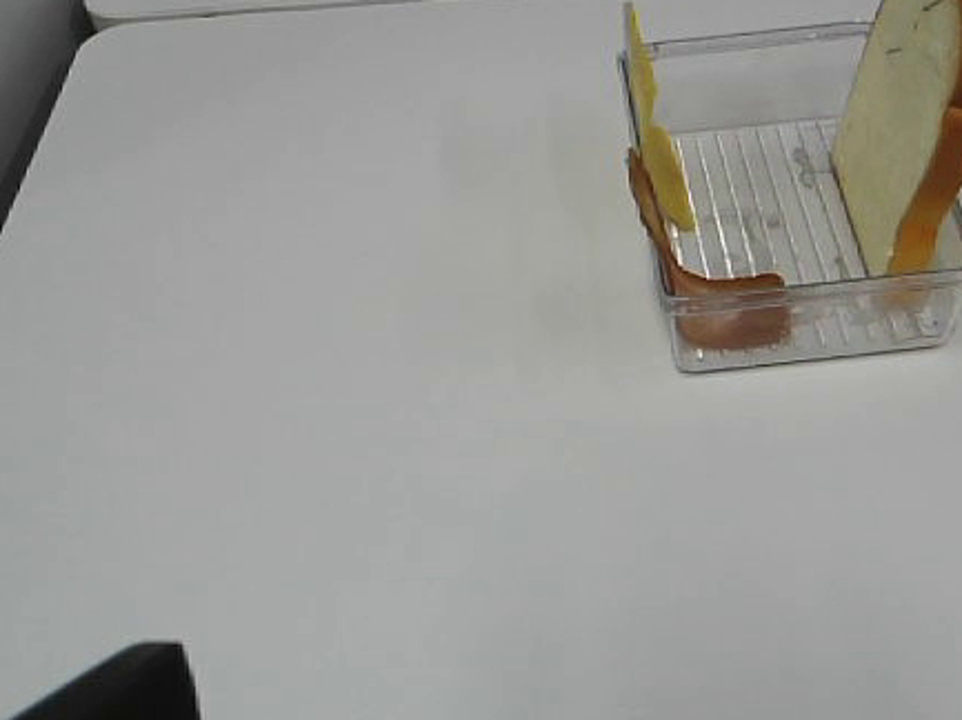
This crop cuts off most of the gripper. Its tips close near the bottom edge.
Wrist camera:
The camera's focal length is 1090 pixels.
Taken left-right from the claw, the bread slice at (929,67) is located 12.5 cm to the right.
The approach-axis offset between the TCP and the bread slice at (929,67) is 36.2 cm.
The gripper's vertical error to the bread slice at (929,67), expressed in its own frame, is 4.9 cm up.
